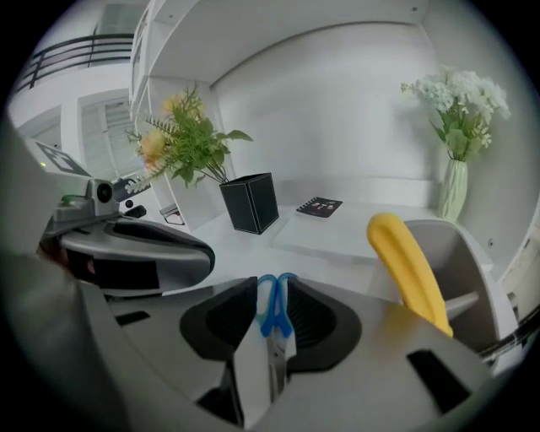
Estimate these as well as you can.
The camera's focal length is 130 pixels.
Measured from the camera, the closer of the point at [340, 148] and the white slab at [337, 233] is the white slab at [337, 233].
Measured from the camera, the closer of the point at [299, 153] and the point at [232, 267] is the point at [232, 267].
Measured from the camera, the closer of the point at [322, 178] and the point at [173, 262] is the point at [173, 262].
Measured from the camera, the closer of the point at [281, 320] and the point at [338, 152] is the point at [281, 320].
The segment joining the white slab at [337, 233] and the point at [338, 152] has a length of 217 millimeters.
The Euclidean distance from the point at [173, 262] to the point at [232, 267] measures 153 millimeters.
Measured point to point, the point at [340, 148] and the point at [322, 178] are 90 millimeters apart.
